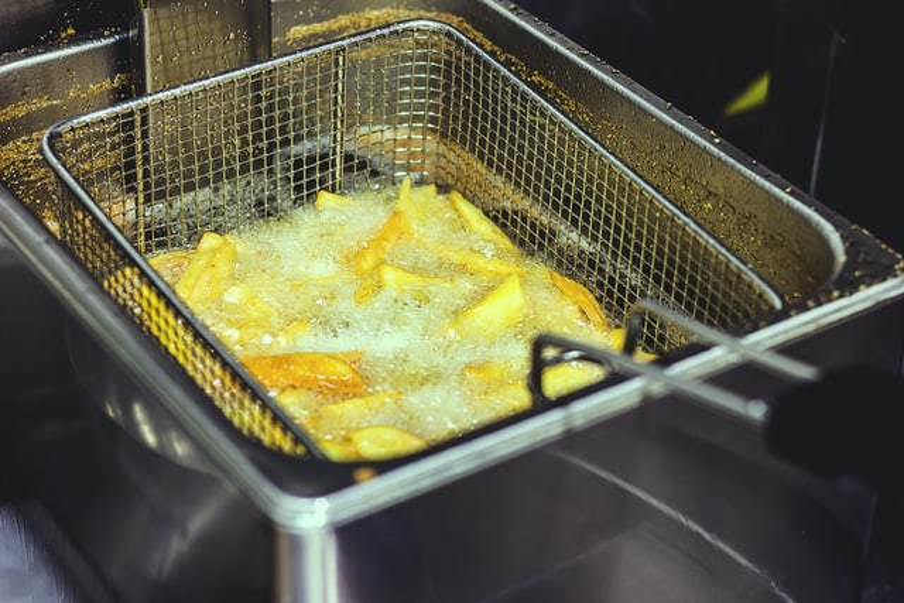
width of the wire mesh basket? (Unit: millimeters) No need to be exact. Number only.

176

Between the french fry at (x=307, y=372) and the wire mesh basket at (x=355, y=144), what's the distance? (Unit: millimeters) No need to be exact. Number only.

151

